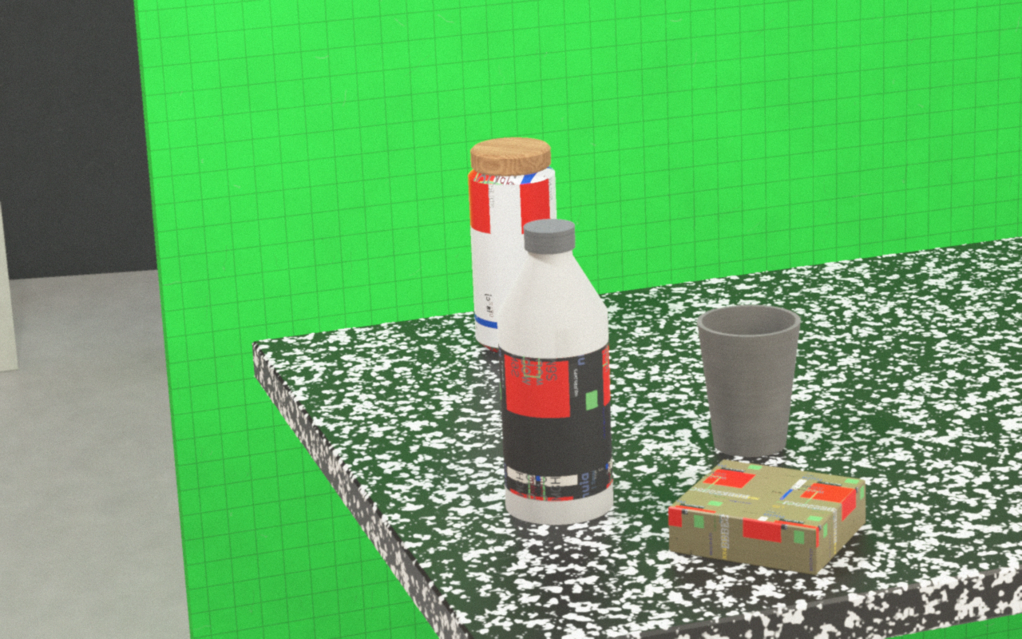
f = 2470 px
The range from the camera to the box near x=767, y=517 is 4.6 feet.
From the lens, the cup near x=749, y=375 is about 5.0 feet away.
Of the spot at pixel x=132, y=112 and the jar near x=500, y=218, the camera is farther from the spot at pixel x=132, y=112.
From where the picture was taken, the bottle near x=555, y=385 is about 4.7 feet away.
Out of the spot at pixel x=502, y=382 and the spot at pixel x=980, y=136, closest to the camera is the spot at pixel x=502, y=382.
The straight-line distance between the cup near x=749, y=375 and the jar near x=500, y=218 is 0.9 feet.
